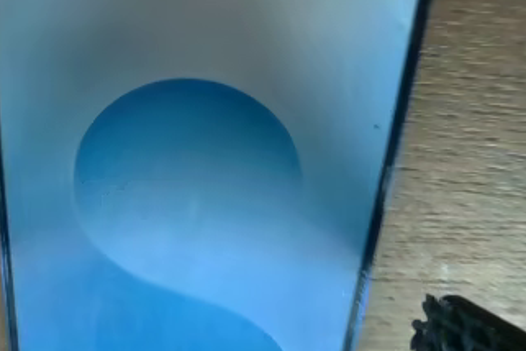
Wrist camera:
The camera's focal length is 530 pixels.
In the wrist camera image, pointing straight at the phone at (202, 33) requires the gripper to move up.
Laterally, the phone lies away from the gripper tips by 0.4 cm to the right.
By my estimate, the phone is 9.2 cm from the camera.
